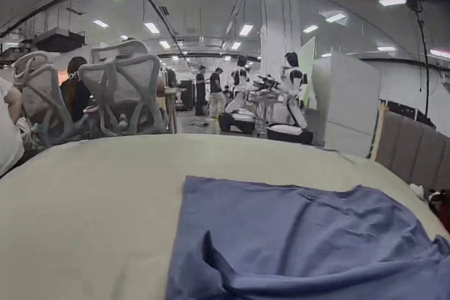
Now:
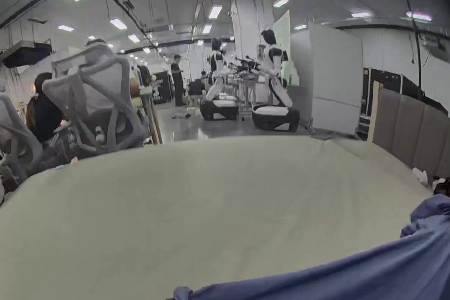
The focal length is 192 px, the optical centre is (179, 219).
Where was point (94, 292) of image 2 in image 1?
[105, 215]
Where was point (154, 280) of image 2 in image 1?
[161, 210]
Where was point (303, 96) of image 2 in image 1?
[319, 119]
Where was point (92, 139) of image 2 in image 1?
[115, 124]
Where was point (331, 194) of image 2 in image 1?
[325, 183]
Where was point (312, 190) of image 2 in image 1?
[307, 178]
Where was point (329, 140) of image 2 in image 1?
[333, 152]
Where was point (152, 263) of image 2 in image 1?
[161, 201]
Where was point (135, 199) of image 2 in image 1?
[151, 165]
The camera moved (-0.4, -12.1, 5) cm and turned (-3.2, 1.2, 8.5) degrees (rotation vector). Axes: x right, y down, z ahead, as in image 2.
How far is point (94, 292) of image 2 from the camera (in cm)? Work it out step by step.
Match in image 1: (105, 215)
Lens distortion: too large to triangulate
Depth by eye ≈ 27.4 cm
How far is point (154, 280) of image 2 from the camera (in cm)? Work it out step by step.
Match in image 1: (161, 210)
Lens distortion: small
Without the rotation = (161, 210) rotated by (3.2, -1.2, -8.5) degrees = (155, 202)
Shift in y = 202 − 280 = -78 px
Pixels from centre = 202 − 219 = -17 px
Depth = (focal length × move down − pixels from centre × move ahead) ÷ shift = (192 × (-12.1) − (-17) × 5) ÷ (-78) = (-2323.2 − (-85)) ÷ (-78) = -2238.2 ÷ (-78) = 28.7 cm
